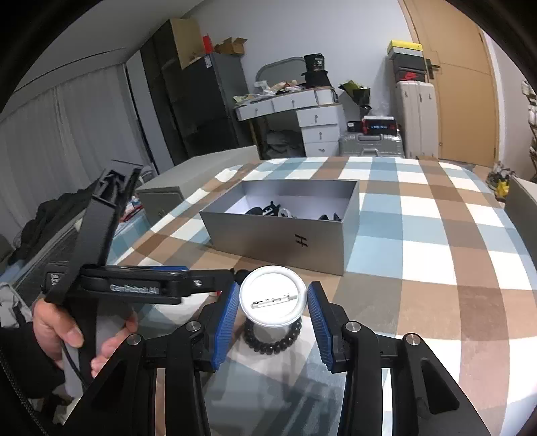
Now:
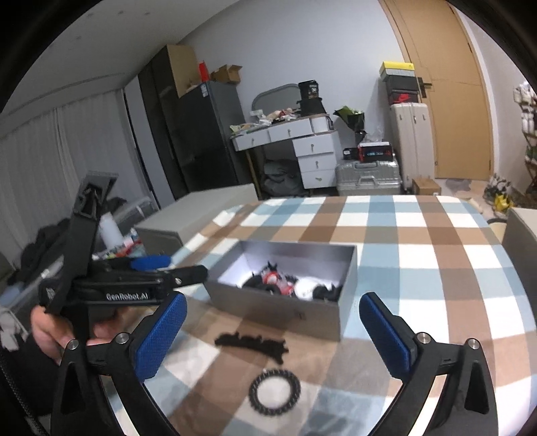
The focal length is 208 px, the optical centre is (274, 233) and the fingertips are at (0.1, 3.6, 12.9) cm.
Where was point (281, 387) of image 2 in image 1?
[279, 323]
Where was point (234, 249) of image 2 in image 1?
[236, 189]
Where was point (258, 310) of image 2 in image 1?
[257, 241]
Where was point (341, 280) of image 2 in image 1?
[343, 211]
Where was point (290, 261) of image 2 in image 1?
[293, 199]
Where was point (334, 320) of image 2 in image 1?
[337, 244]
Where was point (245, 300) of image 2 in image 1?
[244, 229]
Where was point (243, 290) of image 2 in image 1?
[243, 215]
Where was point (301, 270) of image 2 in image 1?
[303, 209]
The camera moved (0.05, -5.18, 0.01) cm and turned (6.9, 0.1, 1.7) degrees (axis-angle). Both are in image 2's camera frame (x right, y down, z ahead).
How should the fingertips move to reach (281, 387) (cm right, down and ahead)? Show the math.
In image 1: (279, 323)
Lens distortion: too large to triangulate
Depth ≈ 16.1 cm
Right of the camera ≈ 0.7 cm
Down from the camera ≈ 15.1 cm
Offset = (right, down, depth) - fingertips = (0.7, 15.1, 16.1) - (0.1, 3.6, 12.9) = (0.6, 11.5, 3.2) cm
Between the fingers? no
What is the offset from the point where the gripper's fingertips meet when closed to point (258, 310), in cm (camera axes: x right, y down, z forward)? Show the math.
In image 1: (257, 241)
Lens distortion: too large to triangulate
Depth ≈ 22.6 cm
Right of the camera ≈ -1.8 cm
Down from the camera ≈ 8.8 cm
Offset = (right, down, depth) - fingertips = (-1.8, 8.8, 22.6) - (0.1, 3.6, 12.9) = (-1.9, 5.2, 9.7) cm
Between the fingers? no
